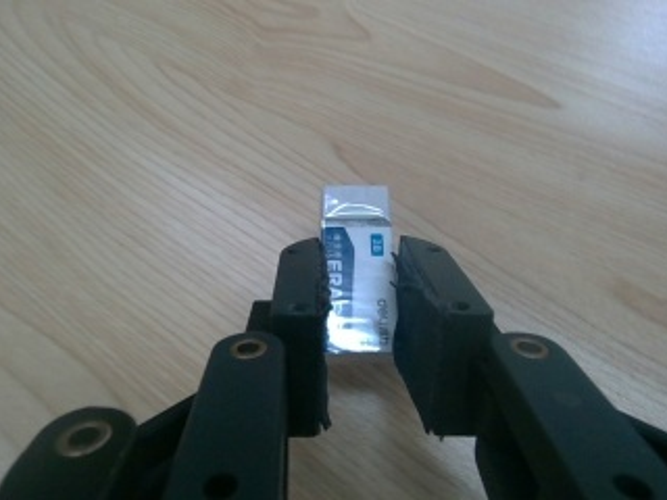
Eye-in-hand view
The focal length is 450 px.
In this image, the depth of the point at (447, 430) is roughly 7.8 cm.
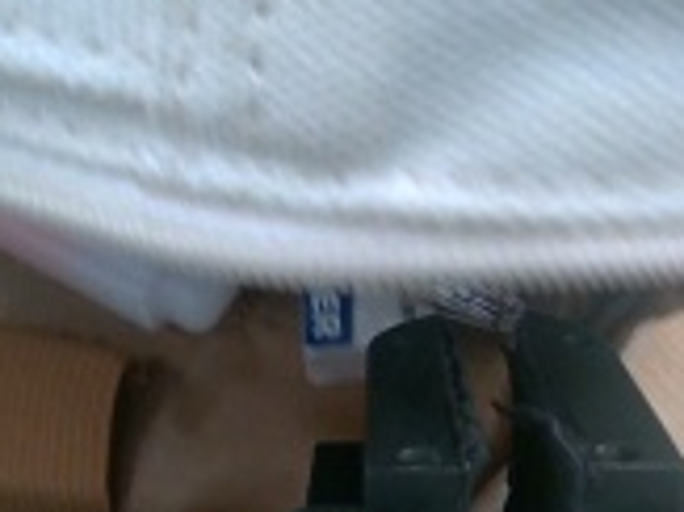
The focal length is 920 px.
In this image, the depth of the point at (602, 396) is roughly 8.2 cm.
